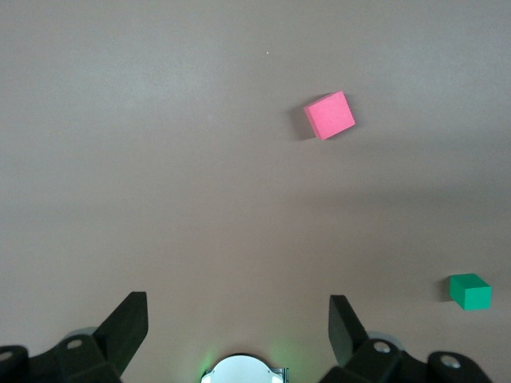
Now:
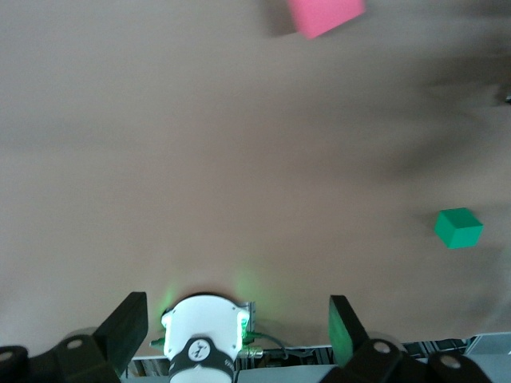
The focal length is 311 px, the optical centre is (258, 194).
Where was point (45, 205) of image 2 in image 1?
[127, 261]
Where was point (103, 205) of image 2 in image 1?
[169, 262]
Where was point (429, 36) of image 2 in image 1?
[406, 137]
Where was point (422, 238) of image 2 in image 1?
[440, 303]
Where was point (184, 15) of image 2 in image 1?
[242, 129]
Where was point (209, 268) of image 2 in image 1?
[247, 327]
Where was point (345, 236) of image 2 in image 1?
[367, 298]
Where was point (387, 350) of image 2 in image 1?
on the gripper
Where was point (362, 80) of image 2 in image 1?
[363, 167]
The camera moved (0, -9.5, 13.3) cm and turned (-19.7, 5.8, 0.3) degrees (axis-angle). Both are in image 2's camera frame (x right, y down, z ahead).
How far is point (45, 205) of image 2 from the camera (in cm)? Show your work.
In image 1: (127, 261)
Lens distortion: small
Without the rotation = (127, 261) rotated by (19.7, -5.8, -0.3) degrees = (90, 154)
Shift in y = 154 - 205 = -51 px
Pixels from centre = 154 - 194 = -40 px
Depth = (focal length * move down - pixels from centre * move ahead) / shift = (311 * (-9.5) - (-40) * 13.3) / (-51) = (-2954.5 - (-532)) / (-51) = -2422.5 / (-51) = 47.5 cm
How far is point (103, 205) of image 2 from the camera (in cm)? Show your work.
In image 1: (169, 262)
Lens distortion: small
Without the rotation = (169, 262) rotated by (19.7, -5.8, -0.3) degrees = (135, 155)
Shift in y = 155 - 205 = -50 px
Pixels from centre = 155 - 194 = -39 px
Depth = (focal length * move down - pixels from centre * move ahead) / shift = (311 * (-9.5) - (-39) * 13.3) / (-50) = (-2954.5 - (-518.7)) / (-50) = -2435.8 / (-50) = 48.7 cm
